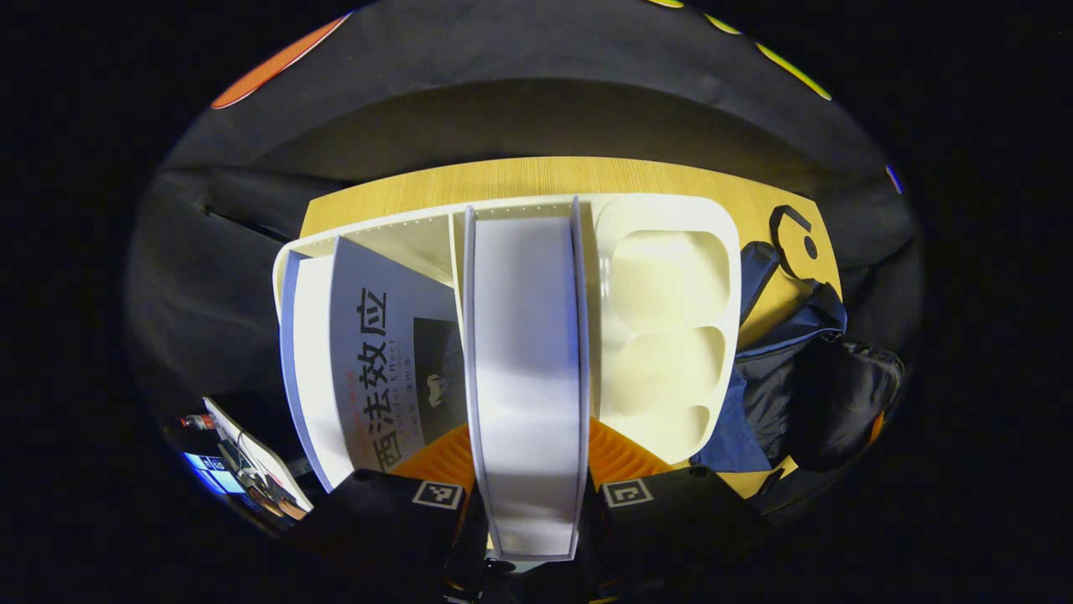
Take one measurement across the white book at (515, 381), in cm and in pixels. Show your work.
Actual span: about 4.2 cm
Edges: (468, 383), (587, 379)
Span in pixels = sqrt((587 - 468)^2 + (383 - 379)^2) = 119 px
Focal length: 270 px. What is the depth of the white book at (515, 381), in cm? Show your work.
Depth = focal length * actual span / span in pixels = 270 * 4.2 / 119 = 9.5 cm
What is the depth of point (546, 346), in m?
0.09
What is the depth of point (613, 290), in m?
0.13
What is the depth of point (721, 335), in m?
0.13
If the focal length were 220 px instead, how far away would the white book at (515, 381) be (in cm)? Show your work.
Depth = focal length * actual span / span in pixels = 220 * 4.2 / 119 = 7.8 cm
